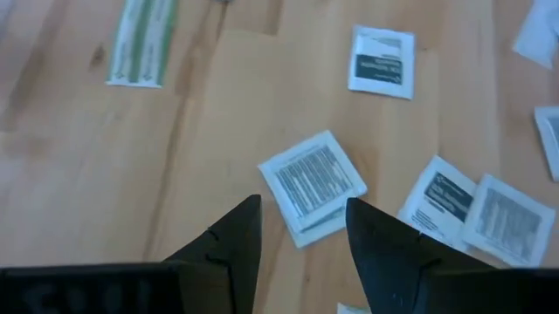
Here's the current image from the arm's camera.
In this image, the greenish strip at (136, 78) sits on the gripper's left.
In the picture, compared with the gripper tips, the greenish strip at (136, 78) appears higher.
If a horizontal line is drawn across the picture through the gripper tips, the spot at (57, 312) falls below it.
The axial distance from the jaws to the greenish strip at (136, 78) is 11.5 cm.
